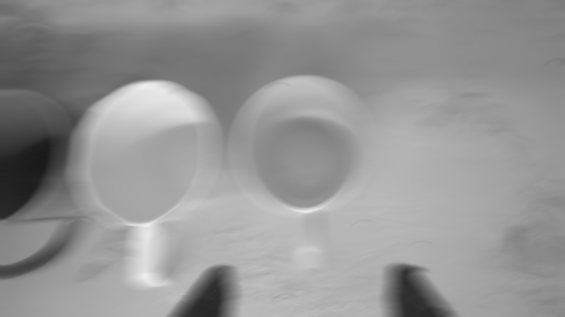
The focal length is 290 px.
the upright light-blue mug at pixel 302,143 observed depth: 27.9 cm
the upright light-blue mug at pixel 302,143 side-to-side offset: 0.5 cm to the left
